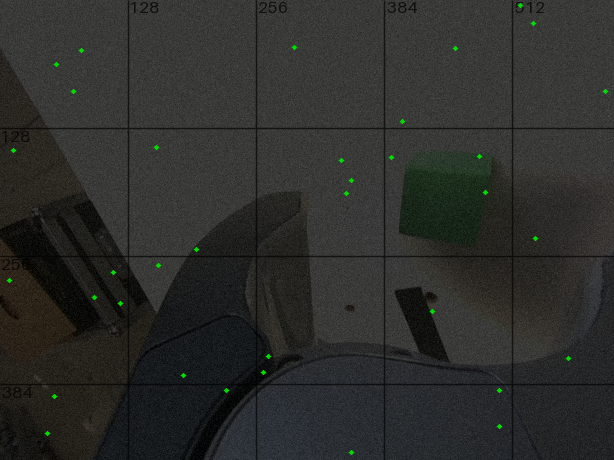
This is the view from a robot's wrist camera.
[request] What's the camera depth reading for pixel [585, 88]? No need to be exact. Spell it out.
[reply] eighteen centimetres
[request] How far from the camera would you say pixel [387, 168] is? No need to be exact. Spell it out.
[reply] twenty-three centimetres
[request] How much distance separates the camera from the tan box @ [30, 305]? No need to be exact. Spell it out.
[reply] ninety-six centimetres
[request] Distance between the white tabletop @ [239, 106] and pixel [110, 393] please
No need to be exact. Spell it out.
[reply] two hundred seventy-six centimetres
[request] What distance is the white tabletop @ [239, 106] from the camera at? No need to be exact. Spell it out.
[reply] twenty-six centimetres
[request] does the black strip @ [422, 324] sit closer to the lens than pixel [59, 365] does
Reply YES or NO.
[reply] YES
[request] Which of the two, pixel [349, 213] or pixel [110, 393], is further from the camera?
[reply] pixel [110, 393]
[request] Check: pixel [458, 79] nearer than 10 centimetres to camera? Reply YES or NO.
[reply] NO
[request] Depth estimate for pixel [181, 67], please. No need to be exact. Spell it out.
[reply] twenty-seven centimetres
